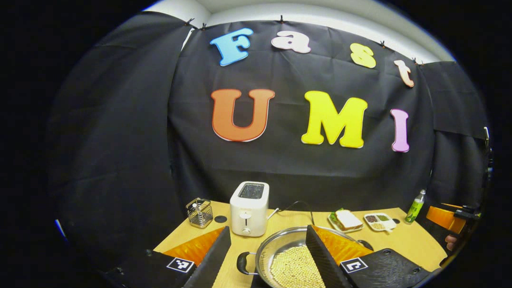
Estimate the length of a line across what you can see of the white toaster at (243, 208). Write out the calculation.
Actual size ≈ 12.0 cm
Endpoints: (230, 207), (267, 210)
Size in pixels = √((267 − 230)² + (210 − 207)²) = 37 px
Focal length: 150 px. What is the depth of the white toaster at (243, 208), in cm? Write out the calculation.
Depth = focal length × actual size / size in pixels = 150 × 12.0 / 37 = 48.6 cm
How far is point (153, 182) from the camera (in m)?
0.611
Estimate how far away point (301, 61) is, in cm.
65.0
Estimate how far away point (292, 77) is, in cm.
67.6
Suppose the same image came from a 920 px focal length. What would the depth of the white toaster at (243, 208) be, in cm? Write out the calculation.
Depth = focal length × actual size / size in pixels = 920 × 12.0 / 37 = 298.4 cm
